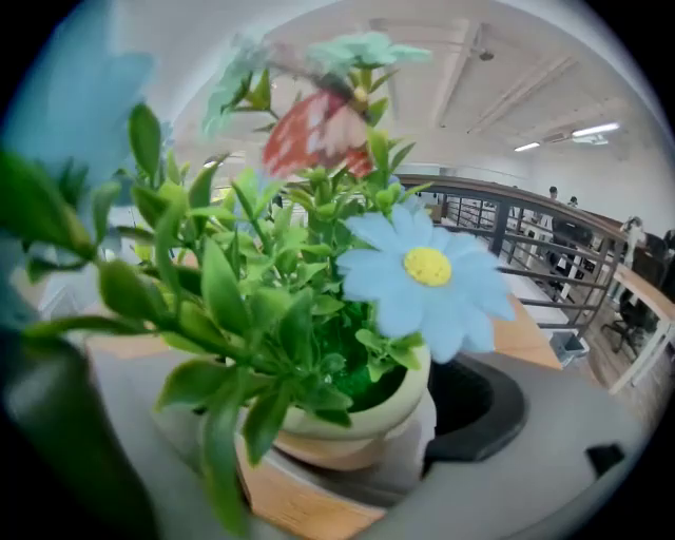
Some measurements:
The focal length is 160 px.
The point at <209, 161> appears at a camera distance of 3.50 m.
